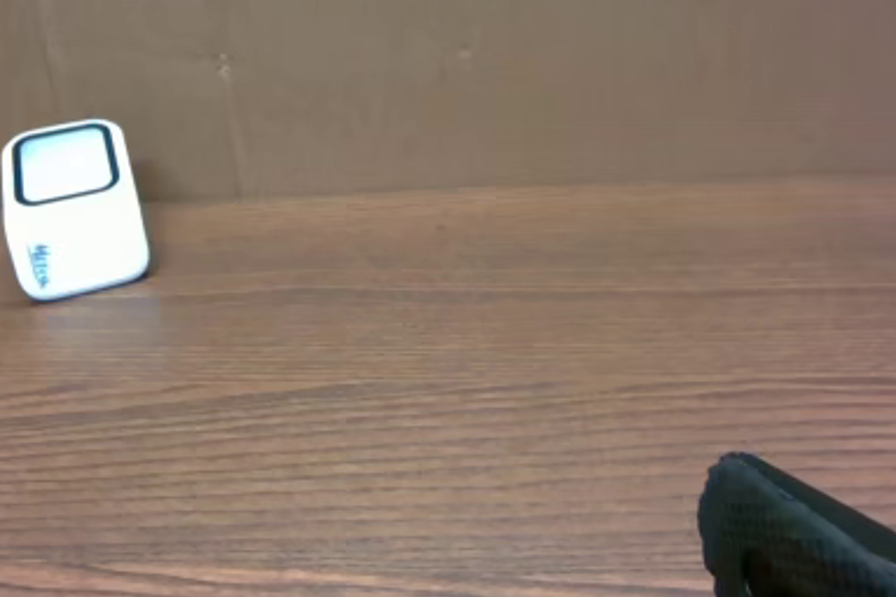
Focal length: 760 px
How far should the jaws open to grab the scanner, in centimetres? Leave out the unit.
9.0

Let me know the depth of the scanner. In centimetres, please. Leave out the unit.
51.4

